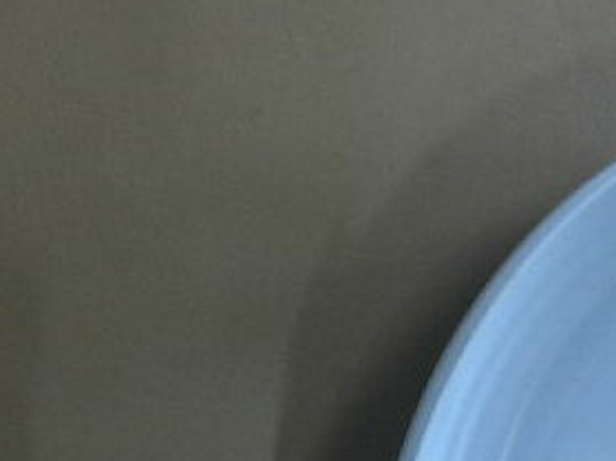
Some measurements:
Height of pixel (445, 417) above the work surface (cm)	2.4
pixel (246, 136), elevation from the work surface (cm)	0.0
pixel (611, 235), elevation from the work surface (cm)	1.6
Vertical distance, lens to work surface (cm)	19.9
